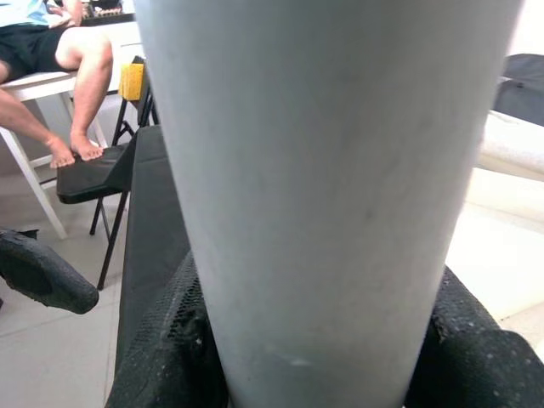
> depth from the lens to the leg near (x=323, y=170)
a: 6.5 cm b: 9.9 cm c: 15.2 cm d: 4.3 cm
d: 4.3 cm
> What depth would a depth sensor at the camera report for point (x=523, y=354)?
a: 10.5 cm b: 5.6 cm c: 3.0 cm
b: 5.6 cm
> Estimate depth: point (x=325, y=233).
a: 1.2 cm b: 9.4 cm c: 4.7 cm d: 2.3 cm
c: 4.7 cm
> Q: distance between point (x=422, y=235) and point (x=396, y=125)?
1.9 cm
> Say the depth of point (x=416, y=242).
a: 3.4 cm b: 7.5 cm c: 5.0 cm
c: 5.0 cm
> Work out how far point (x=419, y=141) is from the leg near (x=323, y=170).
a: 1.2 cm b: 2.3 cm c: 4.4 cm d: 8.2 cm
a: 1.2 cm
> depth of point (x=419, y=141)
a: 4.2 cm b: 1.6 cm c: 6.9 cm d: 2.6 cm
a: 4.2 cm
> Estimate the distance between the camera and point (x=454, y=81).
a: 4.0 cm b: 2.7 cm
a: 4.0 cm
